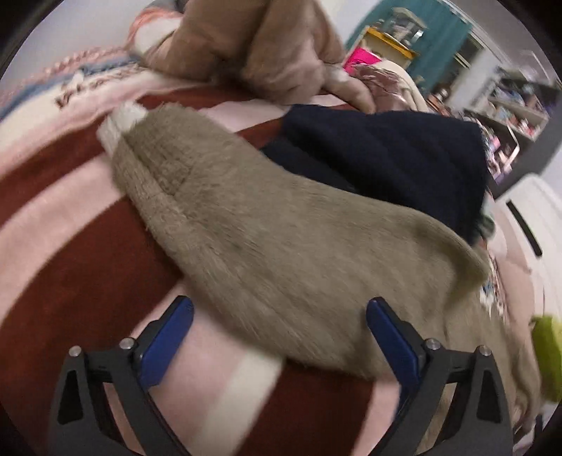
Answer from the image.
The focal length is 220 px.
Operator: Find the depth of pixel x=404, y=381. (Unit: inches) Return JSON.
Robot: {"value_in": 2.4}
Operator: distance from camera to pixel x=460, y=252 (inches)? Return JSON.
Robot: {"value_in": 5.2}
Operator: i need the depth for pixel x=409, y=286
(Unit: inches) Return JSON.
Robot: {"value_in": 5.2}
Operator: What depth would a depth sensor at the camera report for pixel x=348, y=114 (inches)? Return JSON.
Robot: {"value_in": 8.8}
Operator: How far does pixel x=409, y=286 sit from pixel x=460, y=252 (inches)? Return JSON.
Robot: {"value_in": 2.5}
